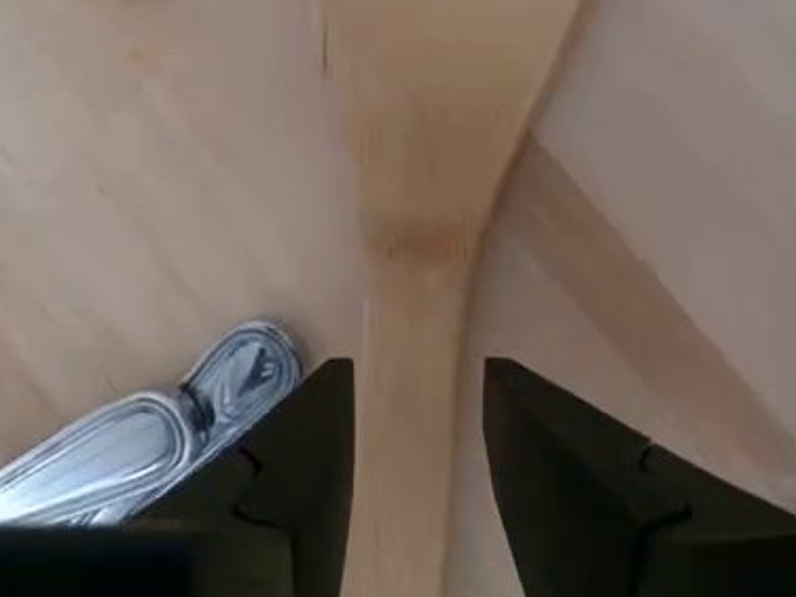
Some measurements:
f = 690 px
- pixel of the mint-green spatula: Can't see any mint-green spatula
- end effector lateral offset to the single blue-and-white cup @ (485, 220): Not in this picture
